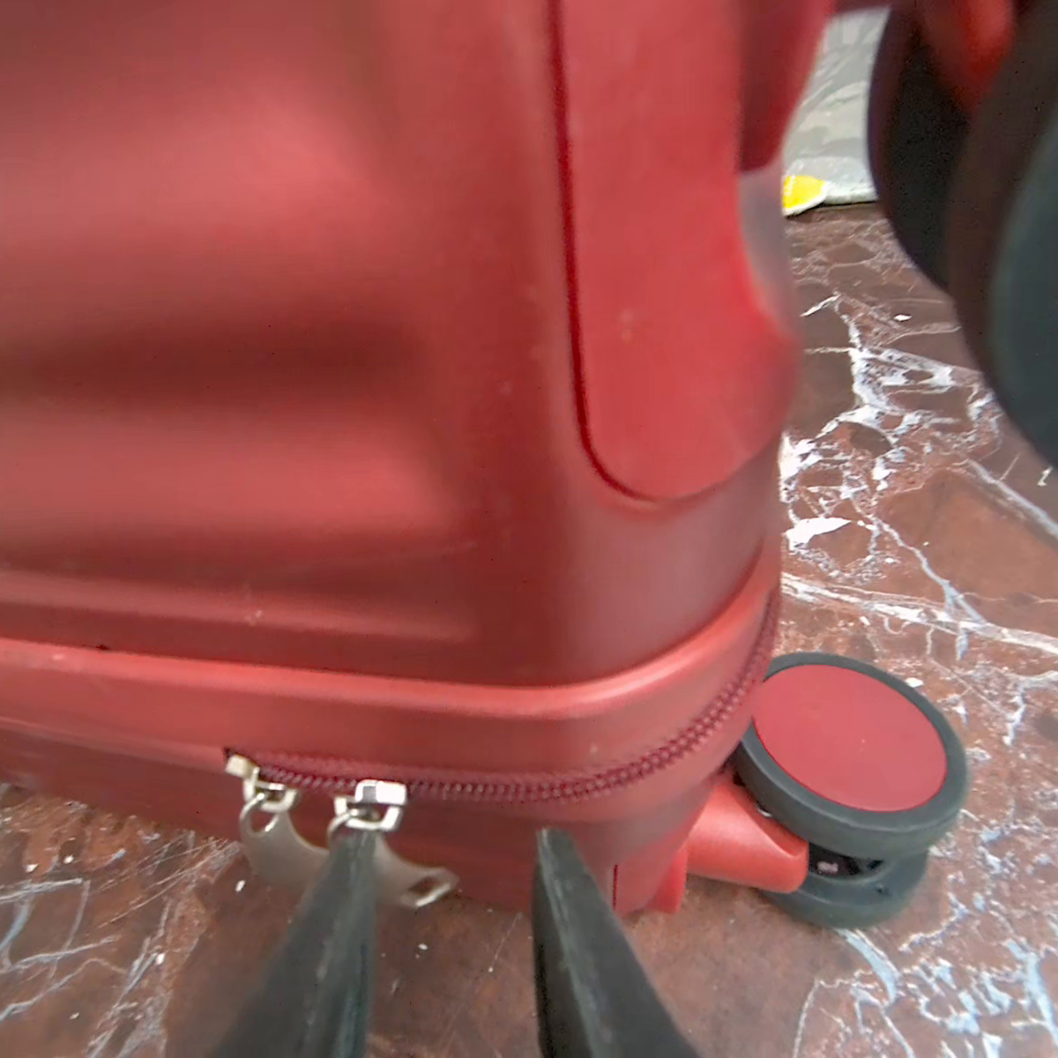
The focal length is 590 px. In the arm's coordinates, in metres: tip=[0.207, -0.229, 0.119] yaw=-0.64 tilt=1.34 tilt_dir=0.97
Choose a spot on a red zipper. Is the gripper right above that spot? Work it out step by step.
Red zipper: at (311, 773)
Where the gripper would land: (530, 1038)
Offset right in the image ≈ -0.025 m
Offset up in the image ≈ 0.014 m
Image right, in the arm's axes = (cos(yaw), sin(yaw)) = (cos(-0.64), sin(-0.64)) = (0.802, -0.597)
Image up, in the arm's axes = (-sin(yaw), cos(yaw)) = (0.597, 0.802)
Move = offset right × image right + offset up × image up = -0.025 × (0.802, -0.597) + 0.014 × (0.597, 0.802) = (-0.012, 0.026) m
Target = tip + move = (0.207, -0.229) + (-0.012, 0.026) = (0.195, -0.203) m
Distance to move = √((-0.012)² + 0.026²) = 0.029 m
Lined up (within 0.02 m)? 0.029 ≥ 0.02, so no
